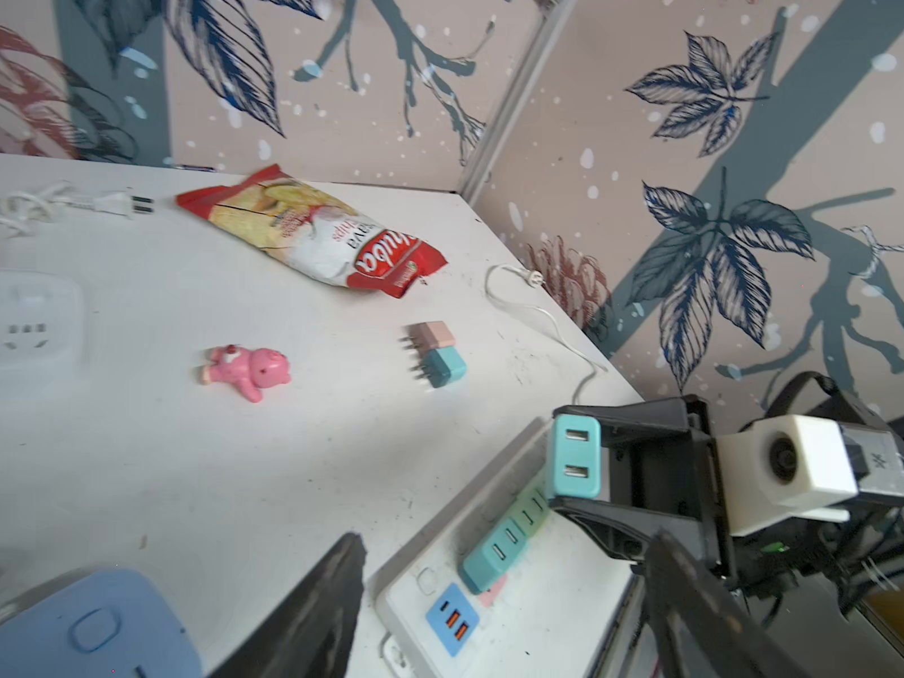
Q1. If this image were rotated 180 degrees, which side of the gripper would the blue square socket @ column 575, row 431 be on, left or right?
A1. left

Q2. Compared with the long white power strip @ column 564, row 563, does the blue square socket need the focus ring turned more toward minimum focus?
A2. yes

